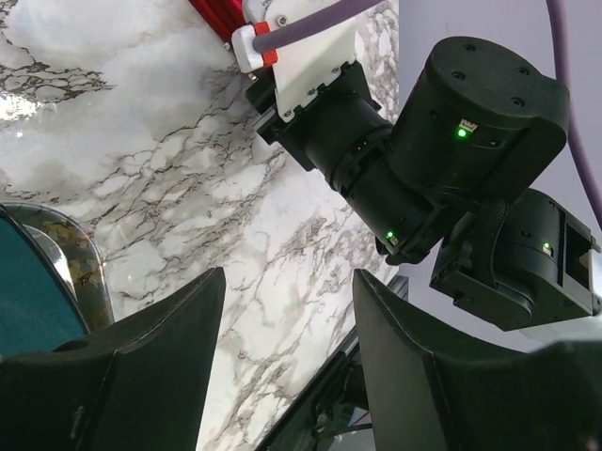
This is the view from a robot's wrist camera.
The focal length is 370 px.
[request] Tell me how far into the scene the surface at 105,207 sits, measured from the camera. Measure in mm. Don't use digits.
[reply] two hundred thirty-three millimetres
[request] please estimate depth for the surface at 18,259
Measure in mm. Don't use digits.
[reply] one hundred seventy-two millimetres
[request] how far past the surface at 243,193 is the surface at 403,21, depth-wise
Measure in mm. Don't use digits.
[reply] three hundred seven millimetres
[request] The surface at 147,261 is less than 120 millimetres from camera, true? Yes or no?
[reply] no
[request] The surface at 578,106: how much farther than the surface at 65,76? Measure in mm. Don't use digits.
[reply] three hundred sixty-three millimetres
